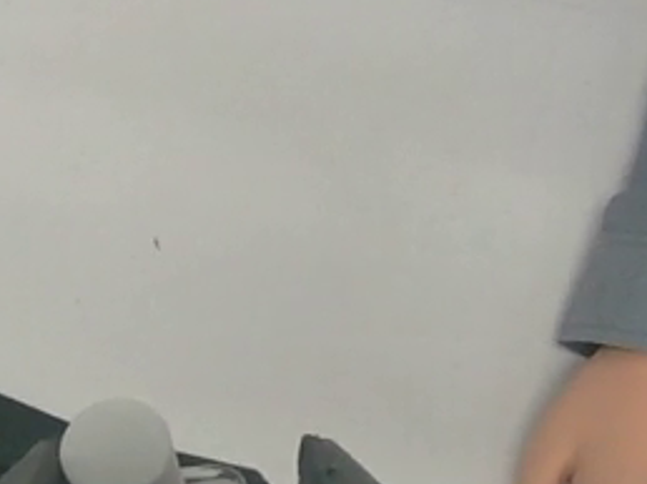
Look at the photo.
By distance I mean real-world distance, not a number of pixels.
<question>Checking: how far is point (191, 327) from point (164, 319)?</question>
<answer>1.6 centimetres.</answer>
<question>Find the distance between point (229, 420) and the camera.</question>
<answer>45.6 centimetres.</answer>
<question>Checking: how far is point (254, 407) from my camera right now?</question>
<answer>45.6 centimetres.</answer>
